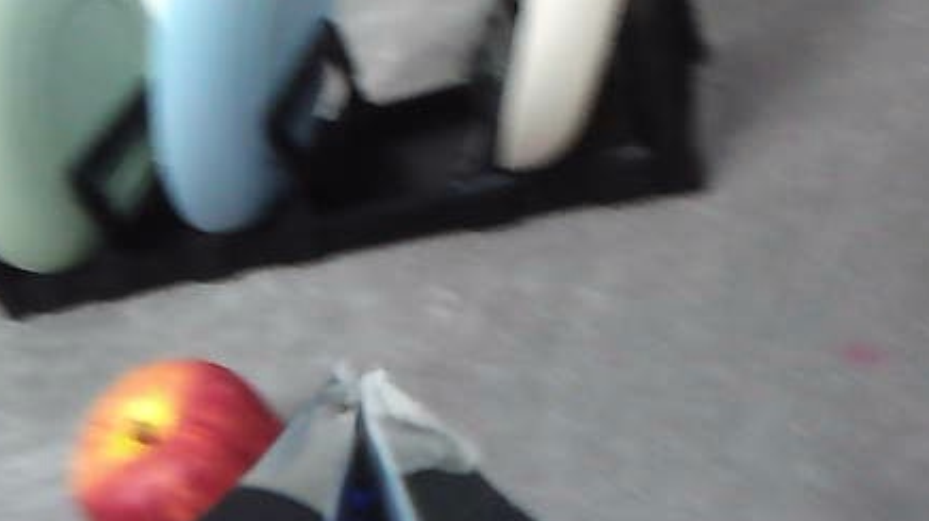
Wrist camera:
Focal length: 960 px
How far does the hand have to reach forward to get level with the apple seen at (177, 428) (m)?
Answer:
Approx. 0.145 m
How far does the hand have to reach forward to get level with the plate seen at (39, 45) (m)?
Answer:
Approx. 0.355 m
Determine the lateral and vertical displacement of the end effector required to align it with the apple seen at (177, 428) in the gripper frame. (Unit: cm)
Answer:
5.8 cm left; 10.3 cm down
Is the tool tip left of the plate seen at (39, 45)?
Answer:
Nope
